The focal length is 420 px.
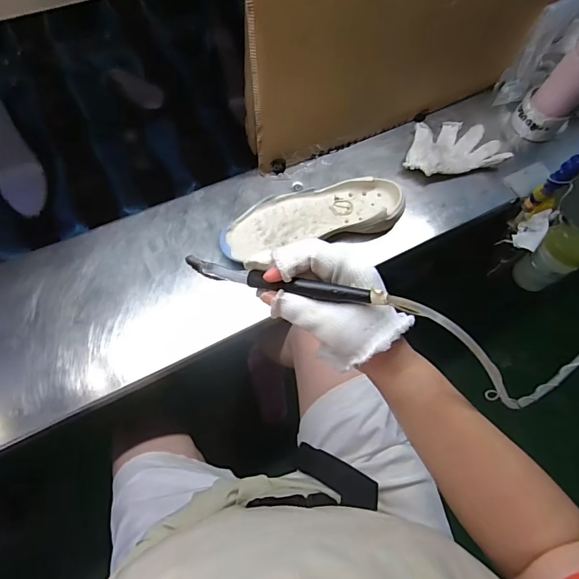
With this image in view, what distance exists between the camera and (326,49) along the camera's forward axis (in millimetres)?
586

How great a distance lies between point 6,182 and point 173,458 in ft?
1.662

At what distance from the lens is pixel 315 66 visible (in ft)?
1.967

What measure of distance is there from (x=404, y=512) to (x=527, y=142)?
2.203 ft

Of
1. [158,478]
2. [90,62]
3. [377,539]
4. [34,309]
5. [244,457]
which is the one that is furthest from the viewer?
[244,457]

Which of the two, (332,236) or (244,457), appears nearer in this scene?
(332,236)

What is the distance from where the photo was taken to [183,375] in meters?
0.924

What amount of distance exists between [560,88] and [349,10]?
0.371 meters

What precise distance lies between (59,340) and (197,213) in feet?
0.843

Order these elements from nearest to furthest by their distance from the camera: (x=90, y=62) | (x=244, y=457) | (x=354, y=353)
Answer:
(x=354, y=353) → (x=90, y=62) → (x=244, y=457)

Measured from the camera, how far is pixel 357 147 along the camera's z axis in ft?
2.312

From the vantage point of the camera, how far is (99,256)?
60.8cm

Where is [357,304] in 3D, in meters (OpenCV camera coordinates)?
(0.052, 0.010, 0.314)

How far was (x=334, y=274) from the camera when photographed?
12.51 inches

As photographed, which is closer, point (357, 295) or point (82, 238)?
point (357, 295)

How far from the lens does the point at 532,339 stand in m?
1.418

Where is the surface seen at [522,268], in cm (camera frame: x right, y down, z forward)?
(44.5, -4.2, 78.2)

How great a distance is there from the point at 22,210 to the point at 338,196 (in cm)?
50.1

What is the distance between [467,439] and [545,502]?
0.068 meters

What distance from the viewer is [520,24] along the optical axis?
60.5 cm

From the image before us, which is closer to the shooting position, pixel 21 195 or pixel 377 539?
pixel 377 539

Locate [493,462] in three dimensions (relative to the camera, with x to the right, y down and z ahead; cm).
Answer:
(14.7, 12.3, 30.8)

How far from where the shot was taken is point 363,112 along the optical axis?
679 mm
